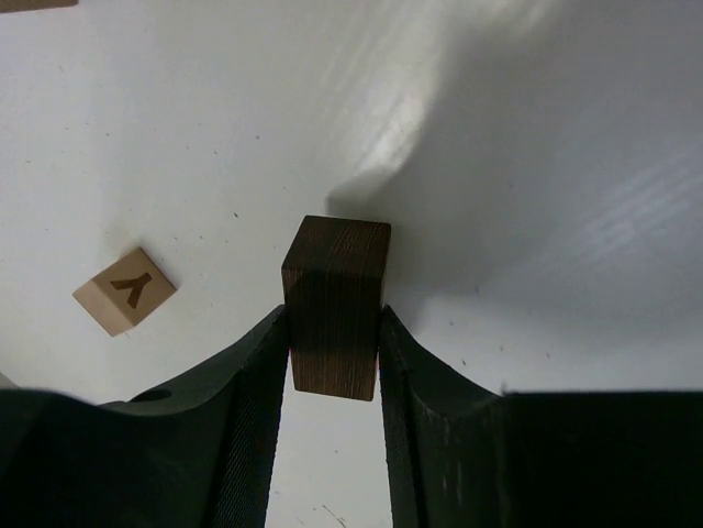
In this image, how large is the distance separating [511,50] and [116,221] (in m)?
0.20

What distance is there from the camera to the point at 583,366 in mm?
146

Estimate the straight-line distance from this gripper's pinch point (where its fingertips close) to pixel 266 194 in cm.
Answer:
5.4

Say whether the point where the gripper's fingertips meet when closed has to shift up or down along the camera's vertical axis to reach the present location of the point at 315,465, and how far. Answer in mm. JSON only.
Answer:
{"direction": "down", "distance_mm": 109}

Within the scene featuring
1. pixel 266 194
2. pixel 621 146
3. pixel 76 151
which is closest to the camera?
pixel 621 146

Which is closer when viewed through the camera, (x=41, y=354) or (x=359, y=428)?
(x=359, y=428)

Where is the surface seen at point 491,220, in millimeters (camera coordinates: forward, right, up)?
(131, 43, 14)

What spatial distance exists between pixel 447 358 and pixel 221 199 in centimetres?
11.1

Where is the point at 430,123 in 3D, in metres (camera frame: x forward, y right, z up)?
(0.123, 0.022, 0.041)

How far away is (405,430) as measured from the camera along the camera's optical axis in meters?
0.08

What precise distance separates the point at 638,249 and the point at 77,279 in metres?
0.30

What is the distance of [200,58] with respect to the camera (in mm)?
143

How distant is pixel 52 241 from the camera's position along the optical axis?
0.842ft

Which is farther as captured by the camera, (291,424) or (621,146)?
(291,424)

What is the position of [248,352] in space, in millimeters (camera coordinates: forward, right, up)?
(104, -25, -20)

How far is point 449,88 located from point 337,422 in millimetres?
180

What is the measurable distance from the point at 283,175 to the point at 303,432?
0.17 m

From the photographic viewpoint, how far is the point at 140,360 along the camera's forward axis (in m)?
0.30

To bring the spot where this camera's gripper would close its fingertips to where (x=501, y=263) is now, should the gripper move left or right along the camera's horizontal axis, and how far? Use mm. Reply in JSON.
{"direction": "right", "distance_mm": 54}

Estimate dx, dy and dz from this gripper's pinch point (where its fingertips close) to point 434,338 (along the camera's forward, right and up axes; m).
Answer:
(0.019, 0.038, -0.011)

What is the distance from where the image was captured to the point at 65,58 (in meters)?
0.17

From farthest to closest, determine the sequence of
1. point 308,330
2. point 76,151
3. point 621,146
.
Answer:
point 76,151 > point 308,330 > point 621,146

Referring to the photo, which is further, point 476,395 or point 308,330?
point 308,330

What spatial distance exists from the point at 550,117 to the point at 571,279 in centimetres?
5.0

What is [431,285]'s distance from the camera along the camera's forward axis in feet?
0.51

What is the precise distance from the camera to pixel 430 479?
0.200 feet

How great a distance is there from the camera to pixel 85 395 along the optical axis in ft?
1.29
